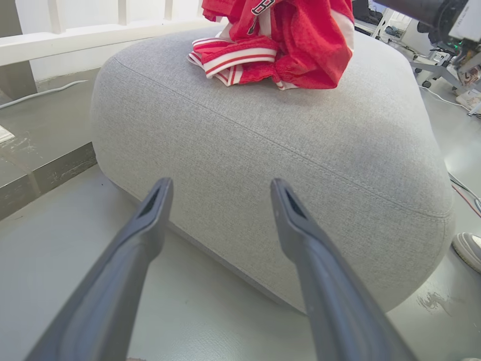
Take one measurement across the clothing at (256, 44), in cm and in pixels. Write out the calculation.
Actual size ≈ 19.9 cm
Endpoints: (192, 44), (353, 44)
Size in pixels = 353 - 192 = 161 px
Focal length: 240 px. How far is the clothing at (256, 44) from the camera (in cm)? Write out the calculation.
Depth = focal length * actual size / size in pixels = 240 * 19.9 / 161 = 29.7 cm
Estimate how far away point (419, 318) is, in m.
0.50
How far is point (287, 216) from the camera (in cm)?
8.3
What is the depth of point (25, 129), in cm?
55.6
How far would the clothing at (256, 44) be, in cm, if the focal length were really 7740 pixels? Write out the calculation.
Depth = focal length * actual size / size in pixels = 7740 * 19.9 / 161 = 956.7 cm
